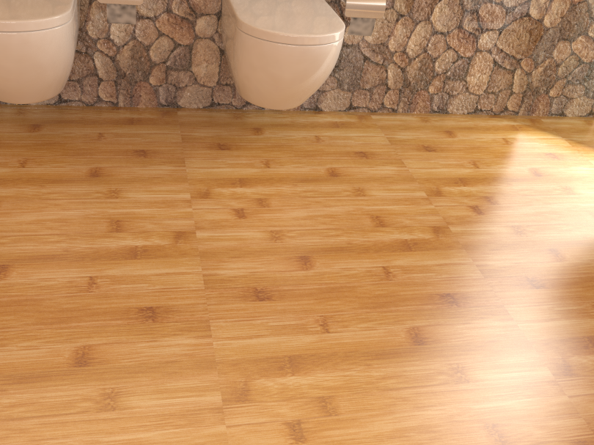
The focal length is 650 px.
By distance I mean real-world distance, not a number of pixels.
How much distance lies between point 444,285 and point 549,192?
81 centimetres

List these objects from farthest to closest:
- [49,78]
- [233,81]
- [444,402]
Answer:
[233,81] → [49,78] → [444,402]

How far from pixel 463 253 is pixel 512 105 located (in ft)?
3.91

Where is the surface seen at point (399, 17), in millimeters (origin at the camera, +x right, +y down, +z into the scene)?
(409, -819, 2595)

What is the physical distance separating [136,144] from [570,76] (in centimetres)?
194

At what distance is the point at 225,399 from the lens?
4.77ft

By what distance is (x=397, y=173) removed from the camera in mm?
2425

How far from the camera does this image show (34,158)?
7.14 ft

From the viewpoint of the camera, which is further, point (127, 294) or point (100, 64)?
point (100, 64)

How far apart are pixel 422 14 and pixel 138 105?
1.20 meters

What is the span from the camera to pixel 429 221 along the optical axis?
85.7 inches

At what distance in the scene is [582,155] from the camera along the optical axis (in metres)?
2.76

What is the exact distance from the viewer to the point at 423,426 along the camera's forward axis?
1.47 m

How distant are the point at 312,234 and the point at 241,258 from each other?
0.26 meters

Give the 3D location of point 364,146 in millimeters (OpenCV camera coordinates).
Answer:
(265, -302, 2574)

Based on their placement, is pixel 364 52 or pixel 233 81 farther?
pixel 364 52

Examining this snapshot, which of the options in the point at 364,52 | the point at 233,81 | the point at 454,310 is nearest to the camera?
the point at 454,310

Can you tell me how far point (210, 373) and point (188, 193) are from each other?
78 cm

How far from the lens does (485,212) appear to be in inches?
89.4

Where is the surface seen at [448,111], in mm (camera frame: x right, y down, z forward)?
(673, -496, 2902)

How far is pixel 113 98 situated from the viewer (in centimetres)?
253

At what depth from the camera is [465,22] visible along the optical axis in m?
2.67

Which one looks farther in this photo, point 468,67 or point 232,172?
point 468,67
